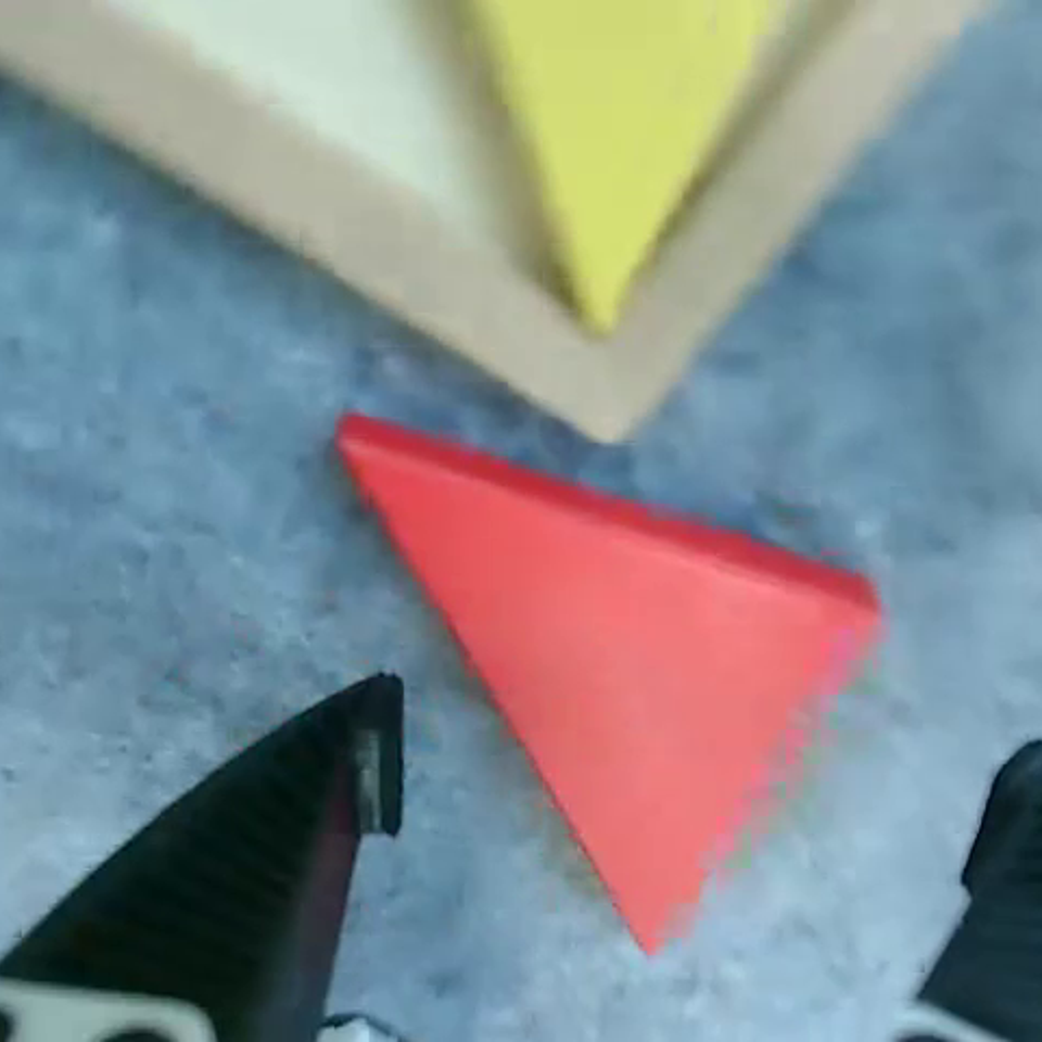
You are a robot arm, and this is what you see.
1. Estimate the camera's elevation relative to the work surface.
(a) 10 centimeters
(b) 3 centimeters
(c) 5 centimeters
a
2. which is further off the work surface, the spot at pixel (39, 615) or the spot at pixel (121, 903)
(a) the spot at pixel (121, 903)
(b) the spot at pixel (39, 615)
a
